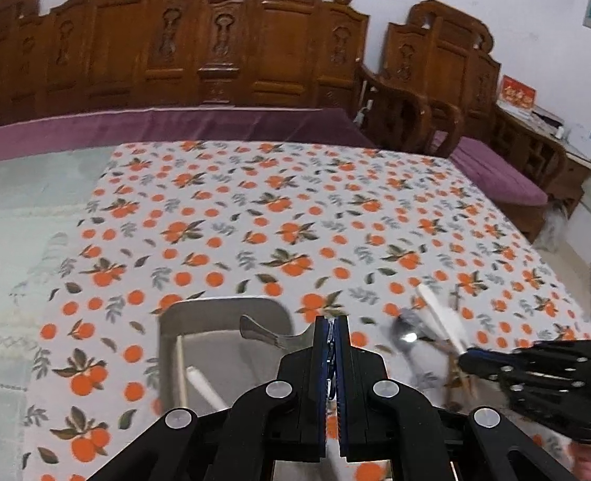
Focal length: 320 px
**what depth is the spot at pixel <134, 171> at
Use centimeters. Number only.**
54.2

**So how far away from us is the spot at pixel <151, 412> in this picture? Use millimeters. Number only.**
247

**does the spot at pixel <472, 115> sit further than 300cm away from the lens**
no

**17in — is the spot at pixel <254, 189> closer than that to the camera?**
no

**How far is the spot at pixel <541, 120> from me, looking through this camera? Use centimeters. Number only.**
139.4

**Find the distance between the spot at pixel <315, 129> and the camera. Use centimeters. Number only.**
111.5

